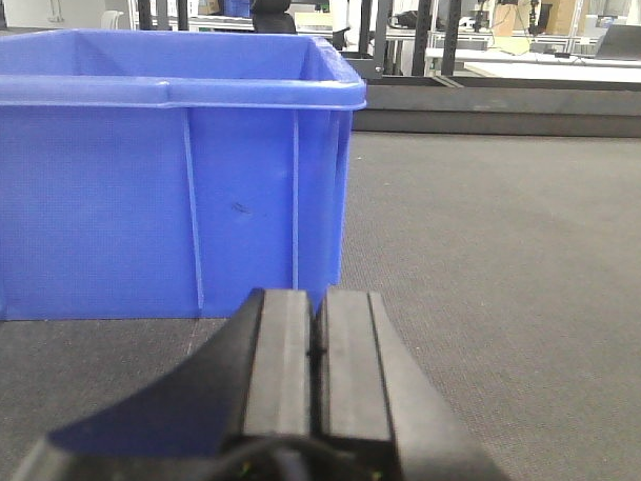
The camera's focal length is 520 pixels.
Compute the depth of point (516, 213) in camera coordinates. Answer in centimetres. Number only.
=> 61.7
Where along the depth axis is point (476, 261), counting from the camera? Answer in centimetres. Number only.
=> 49.4
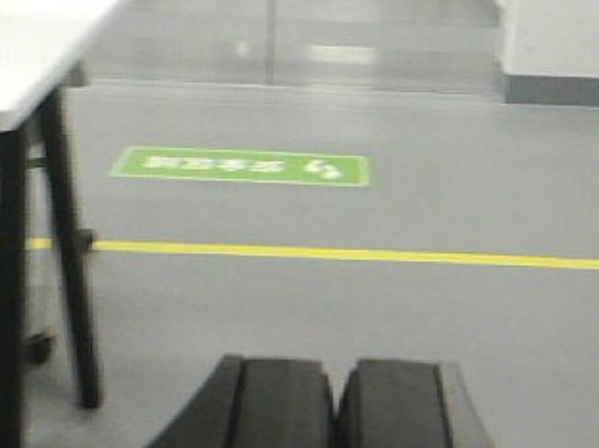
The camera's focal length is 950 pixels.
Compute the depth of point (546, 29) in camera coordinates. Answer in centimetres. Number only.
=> 372.2
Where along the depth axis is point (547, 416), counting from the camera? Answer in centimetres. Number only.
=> 176.1
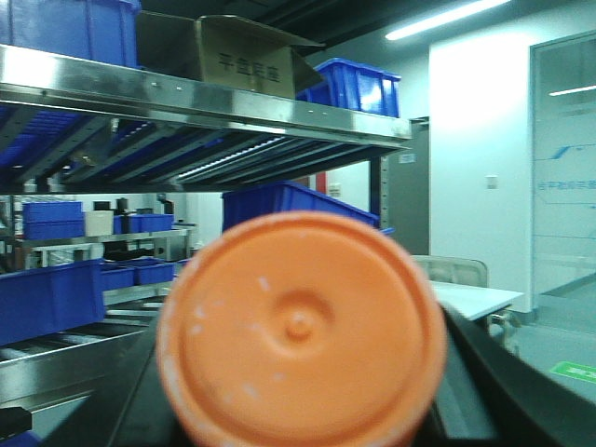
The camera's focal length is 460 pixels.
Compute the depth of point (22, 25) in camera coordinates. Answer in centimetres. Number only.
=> 83.0
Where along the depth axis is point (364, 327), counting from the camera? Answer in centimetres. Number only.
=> 8.1
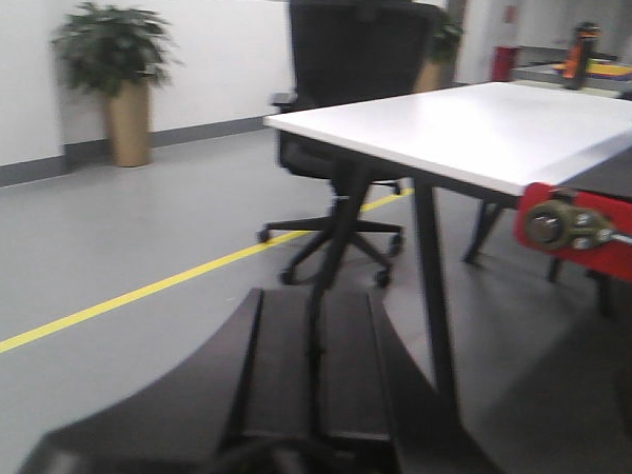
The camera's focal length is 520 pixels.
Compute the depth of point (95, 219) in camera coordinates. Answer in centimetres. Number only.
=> 241.0
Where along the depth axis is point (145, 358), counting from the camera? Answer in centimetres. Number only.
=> 149.4
